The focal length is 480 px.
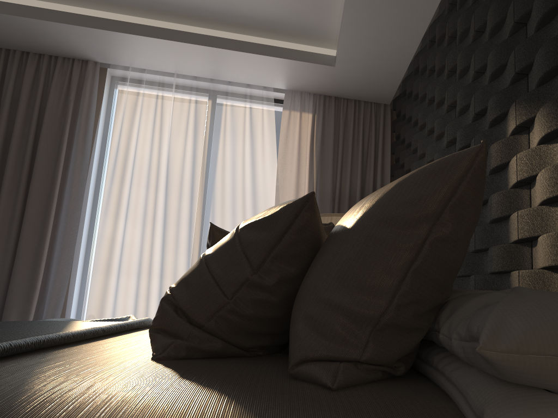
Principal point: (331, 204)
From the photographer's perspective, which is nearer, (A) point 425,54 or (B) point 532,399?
(B) point 532,399

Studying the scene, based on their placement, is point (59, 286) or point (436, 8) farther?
point (59, 286)

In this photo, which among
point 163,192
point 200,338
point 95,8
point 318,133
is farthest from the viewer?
point 318,133

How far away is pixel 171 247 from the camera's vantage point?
3.70 meters

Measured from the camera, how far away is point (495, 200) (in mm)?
1807

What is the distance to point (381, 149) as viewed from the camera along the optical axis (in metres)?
4.22

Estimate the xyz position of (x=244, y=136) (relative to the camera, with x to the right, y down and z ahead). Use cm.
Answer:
(-73, -57, 405)

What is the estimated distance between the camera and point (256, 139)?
4017mm

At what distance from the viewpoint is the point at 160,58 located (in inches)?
146

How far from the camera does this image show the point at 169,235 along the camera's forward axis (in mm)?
3703

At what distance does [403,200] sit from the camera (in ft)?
3.16

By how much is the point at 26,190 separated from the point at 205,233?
131 centimetres

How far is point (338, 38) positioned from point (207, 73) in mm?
1182

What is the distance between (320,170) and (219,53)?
124 cm

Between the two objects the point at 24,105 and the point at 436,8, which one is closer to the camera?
the point at 436,8

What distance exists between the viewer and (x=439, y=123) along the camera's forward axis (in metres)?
2.68

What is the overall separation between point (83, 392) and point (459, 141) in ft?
6.30

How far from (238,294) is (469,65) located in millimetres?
1695

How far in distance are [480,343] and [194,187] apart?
347cm

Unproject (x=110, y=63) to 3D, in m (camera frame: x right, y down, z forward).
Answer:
(-1.78, -1.13, 3.86)

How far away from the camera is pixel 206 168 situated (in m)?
3.94

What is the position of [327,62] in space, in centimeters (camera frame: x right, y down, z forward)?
(-3, -108, 367)

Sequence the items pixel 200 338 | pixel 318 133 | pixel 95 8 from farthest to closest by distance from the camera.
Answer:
pixel 318 133
pixel 95 8
pixel 200 338
